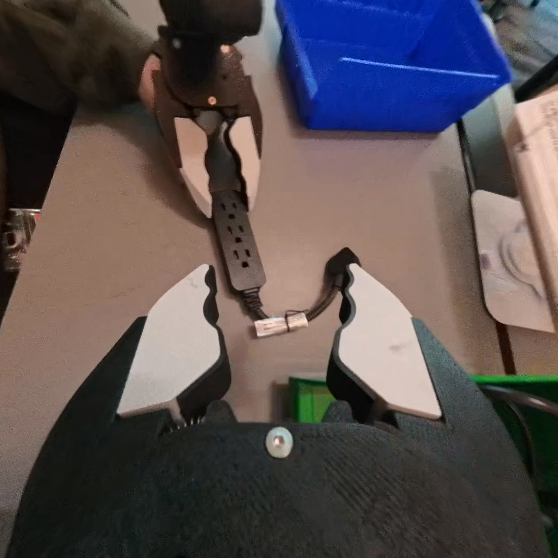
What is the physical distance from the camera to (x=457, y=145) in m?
0.425

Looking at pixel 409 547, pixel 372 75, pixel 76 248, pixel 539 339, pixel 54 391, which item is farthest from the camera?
pixel 539 339

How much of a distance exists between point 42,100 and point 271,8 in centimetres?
38.7

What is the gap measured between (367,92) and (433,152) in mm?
186

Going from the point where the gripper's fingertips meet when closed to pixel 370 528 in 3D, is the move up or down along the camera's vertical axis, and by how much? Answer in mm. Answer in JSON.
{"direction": "down", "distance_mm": 50}

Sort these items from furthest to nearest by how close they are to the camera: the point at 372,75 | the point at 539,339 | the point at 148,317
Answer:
the point at 539,339
the point at 372,75
the point at 148,317

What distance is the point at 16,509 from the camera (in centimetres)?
18.4

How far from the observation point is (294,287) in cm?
28.5

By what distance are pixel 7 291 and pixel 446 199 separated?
591 mm

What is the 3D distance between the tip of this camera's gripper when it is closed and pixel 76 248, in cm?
22.9

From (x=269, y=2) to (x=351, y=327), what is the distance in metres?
0.590

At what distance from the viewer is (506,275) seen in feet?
1.199

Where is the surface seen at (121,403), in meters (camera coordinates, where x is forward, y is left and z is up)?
(0.060, 0.041, -0.032)

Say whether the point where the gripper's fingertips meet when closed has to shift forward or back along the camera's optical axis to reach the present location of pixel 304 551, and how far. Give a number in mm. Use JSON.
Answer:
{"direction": "back", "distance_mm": 107}

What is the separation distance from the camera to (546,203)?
0.263 metres

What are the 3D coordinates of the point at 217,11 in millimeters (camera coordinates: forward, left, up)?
(134, 35, 153)

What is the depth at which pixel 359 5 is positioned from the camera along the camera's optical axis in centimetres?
37.0

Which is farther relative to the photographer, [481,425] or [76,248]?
[76,248]

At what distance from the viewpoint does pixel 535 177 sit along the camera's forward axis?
0.890ft

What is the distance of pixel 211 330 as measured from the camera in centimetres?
8.2

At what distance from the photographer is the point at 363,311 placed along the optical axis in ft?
0.299

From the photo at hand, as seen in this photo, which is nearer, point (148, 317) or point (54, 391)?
point (148, 317)

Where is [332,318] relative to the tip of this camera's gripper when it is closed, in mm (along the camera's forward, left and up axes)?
(142, -66, -57)

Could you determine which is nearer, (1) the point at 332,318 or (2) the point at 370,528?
(2) the point at 370,528

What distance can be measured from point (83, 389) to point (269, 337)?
207mm

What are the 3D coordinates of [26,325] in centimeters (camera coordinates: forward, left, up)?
(21.4, 23.0, -4.3)

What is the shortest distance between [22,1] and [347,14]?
1.377ft
